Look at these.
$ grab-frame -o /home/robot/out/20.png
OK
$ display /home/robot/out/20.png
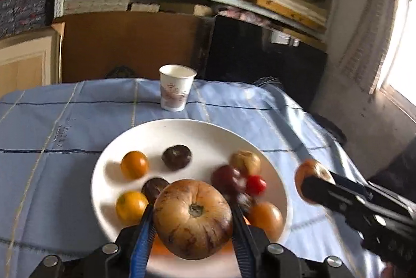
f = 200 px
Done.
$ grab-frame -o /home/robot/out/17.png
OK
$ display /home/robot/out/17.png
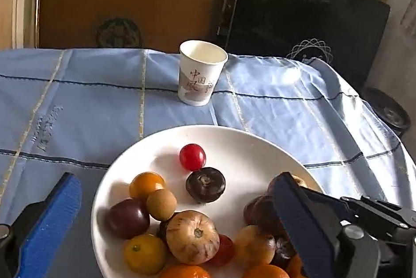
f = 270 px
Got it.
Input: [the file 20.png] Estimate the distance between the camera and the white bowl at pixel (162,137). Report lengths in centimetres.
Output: 32.2 centimetres
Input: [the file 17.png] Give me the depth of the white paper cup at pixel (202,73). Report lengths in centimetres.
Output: 38.5 centimetres
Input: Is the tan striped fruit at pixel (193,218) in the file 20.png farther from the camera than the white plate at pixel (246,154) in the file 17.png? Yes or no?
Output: No
